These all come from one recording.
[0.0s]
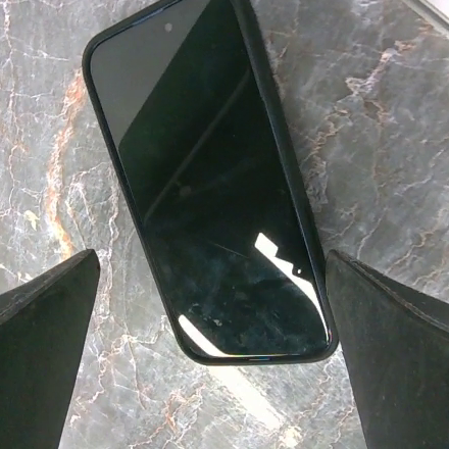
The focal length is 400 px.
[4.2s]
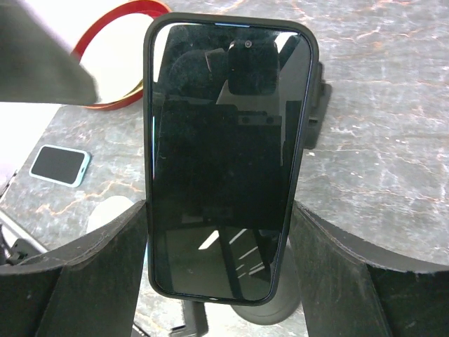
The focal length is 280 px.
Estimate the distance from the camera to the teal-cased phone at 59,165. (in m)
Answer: 0.581
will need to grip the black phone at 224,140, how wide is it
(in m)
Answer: 0.074
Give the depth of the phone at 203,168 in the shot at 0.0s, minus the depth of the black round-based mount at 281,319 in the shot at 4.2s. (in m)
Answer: -0.197
